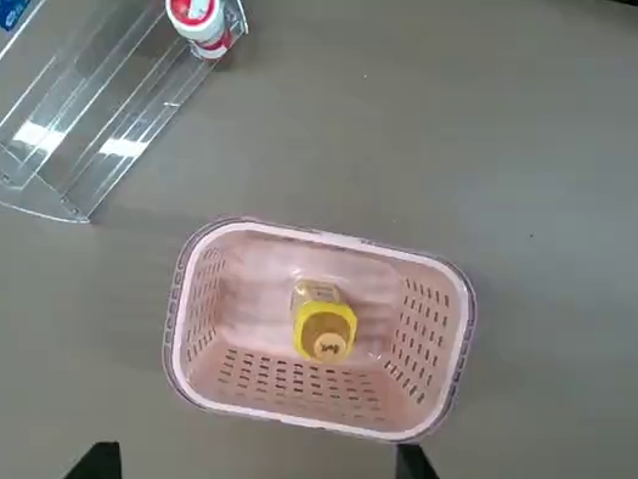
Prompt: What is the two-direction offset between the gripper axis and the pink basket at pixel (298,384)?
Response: right: 1.5 centimeters, down: 9.4 centimeters

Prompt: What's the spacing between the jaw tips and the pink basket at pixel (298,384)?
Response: 38.2 centimeters

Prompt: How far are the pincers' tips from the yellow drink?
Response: 29.6 centimeters

